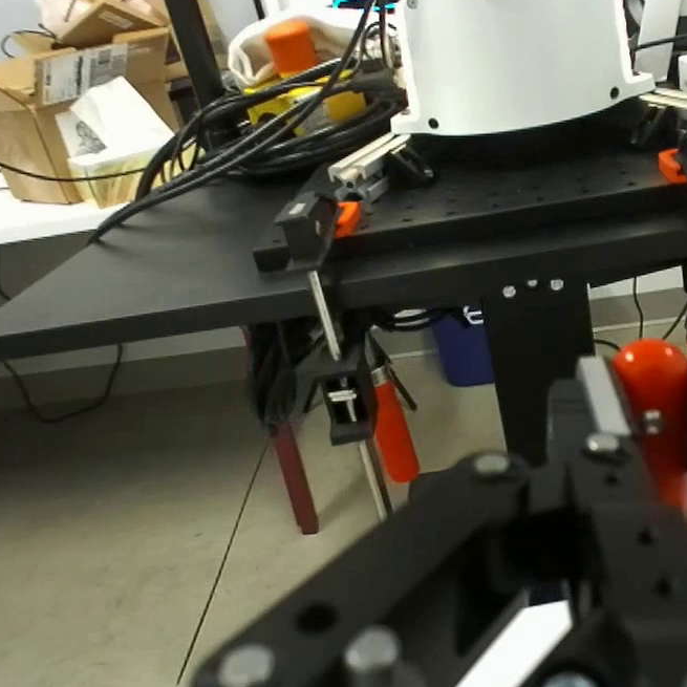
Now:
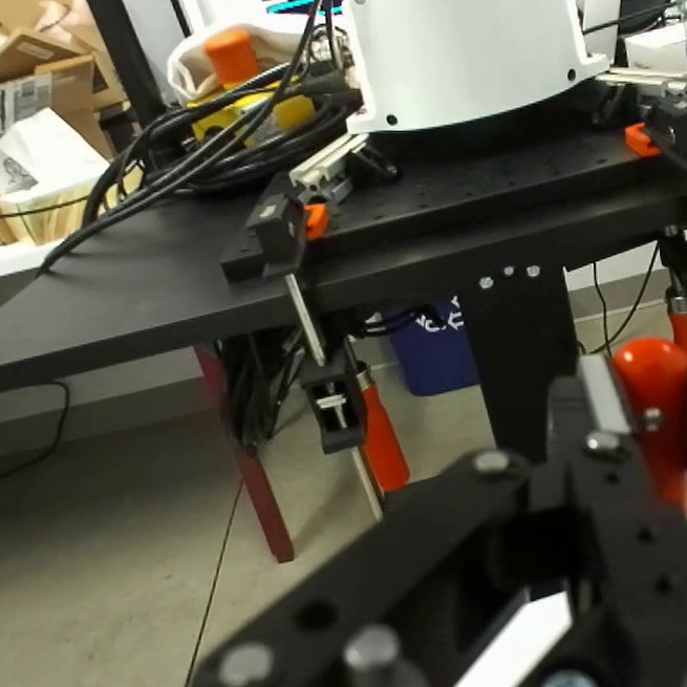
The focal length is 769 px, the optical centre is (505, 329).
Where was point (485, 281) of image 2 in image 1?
[508, 290]
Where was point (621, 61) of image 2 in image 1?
[673, 79]
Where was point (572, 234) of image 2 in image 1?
[595, 254]
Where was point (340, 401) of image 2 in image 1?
[351, 396]
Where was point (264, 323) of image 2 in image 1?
[290, 313]
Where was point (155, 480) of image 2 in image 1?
[194, 442]
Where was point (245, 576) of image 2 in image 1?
[271, 542]
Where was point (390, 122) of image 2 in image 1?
[432, 125]
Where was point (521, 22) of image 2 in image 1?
[568, 38]
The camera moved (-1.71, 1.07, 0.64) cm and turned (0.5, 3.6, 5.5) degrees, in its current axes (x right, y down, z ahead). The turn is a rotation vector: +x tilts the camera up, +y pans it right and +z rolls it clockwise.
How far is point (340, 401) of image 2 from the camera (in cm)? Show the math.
Same point in image 1: (351, 396)
Lens distortion: small
Corrected for the turn = (351, 396) rotated by (-0.5, -3.6, -5.5) degrees = (308, 421)
Shift in x = 308 - 340 = -32 px
Pixels from centre = 308 - 505 = -197 px
Depth = (focal length * move right - pixels from centre * move ahead) / shift = (769 * (-1.71) - (-197) * 0.64) / (-32) = (-1314.99 - (-126.08)) / (-32) = -1188.91 / (-32) = 37.2 cm
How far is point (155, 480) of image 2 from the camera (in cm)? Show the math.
Same point in image 1: (194, 442)
Lens distortion: small
Corrected for the turn = (194, 442) rotated by (-0.5, -3.6, -5.5) degrees = (149, 485)
Shift in x = 149 - 155 = -6 px, too small to triangulate
Estimated depth ≈ 180.7 cm
